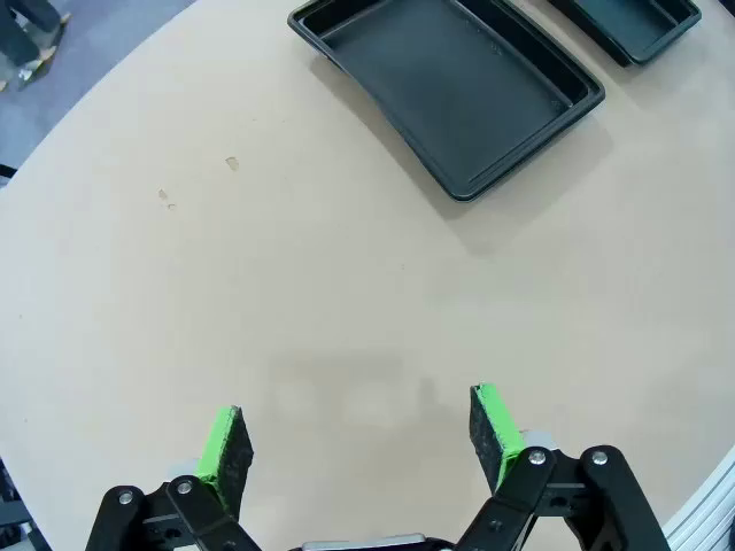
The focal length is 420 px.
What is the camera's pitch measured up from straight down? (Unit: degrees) 10
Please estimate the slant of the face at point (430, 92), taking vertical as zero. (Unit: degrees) 89
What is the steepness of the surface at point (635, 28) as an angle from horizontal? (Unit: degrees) 1
